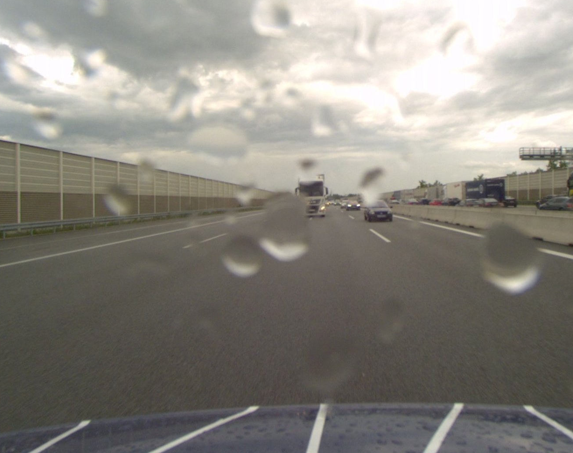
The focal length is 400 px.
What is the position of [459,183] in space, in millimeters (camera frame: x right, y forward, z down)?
(27319, 59605, -6772)

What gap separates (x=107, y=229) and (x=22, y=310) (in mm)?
24267

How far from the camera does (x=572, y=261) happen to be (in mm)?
8913

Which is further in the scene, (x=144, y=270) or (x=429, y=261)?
(x=144, y=270)

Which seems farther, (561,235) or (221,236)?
(221,236)

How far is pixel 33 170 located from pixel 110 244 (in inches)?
542

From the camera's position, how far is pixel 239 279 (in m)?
8.86

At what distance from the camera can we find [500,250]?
1112 cm

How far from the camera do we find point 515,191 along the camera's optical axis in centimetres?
7426

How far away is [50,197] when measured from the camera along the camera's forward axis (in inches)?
1143

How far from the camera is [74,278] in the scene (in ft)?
33.0

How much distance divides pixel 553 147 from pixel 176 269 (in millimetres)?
58873

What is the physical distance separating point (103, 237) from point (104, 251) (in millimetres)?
7284

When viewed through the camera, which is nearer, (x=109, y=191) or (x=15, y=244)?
(x=15, y=244)

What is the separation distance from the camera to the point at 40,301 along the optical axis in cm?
773

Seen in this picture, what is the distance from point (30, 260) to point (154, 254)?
3874 millimetres

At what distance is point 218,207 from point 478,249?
63.3 m

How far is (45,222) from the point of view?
26125 millimetres

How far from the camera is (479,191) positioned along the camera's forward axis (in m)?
51.6

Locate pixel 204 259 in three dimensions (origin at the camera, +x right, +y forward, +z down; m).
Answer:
(-2.32, 12.15, 0.95)

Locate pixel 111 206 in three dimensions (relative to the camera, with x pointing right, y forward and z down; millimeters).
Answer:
(-15143, 36857, -1892)

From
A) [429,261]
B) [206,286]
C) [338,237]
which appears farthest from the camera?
[338,237]

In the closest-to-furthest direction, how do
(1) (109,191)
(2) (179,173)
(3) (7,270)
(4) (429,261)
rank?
(4) (429,261), (3) (7,270), (1) (109,191), (2) (179,173)
